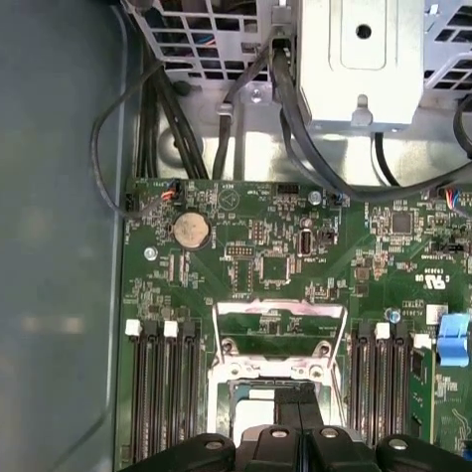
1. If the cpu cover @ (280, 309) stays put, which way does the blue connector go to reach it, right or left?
left
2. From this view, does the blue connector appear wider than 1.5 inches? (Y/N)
N
